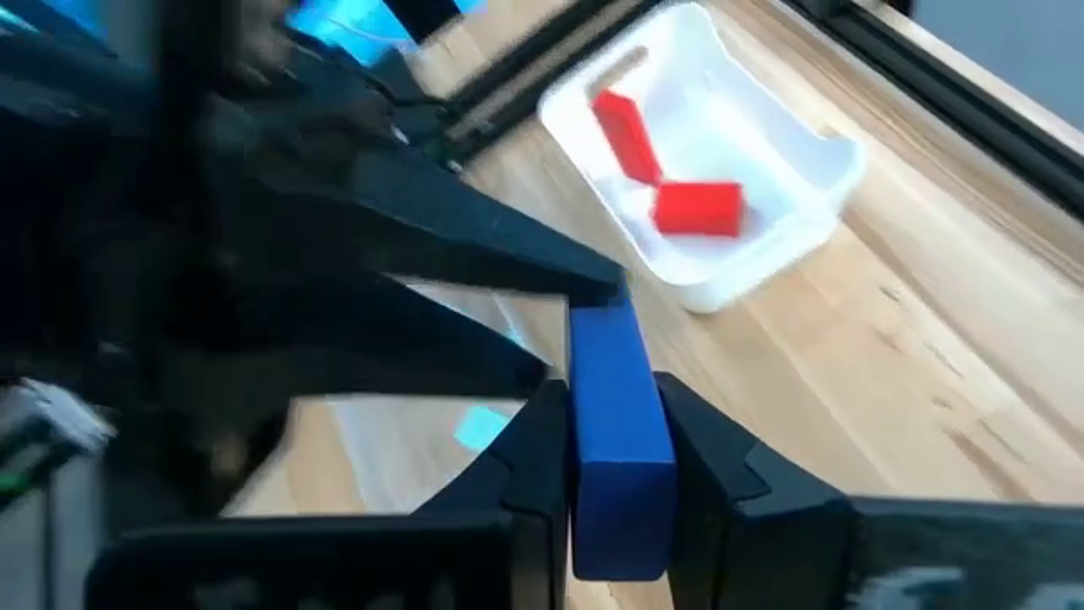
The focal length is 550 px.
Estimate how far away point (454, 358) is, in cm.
14.5
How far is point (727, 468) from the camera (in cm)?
6.9
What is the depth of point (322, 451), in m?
0.480
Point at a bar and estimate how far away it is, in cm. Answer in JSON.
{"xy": [612, 409], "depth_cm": 8.6}
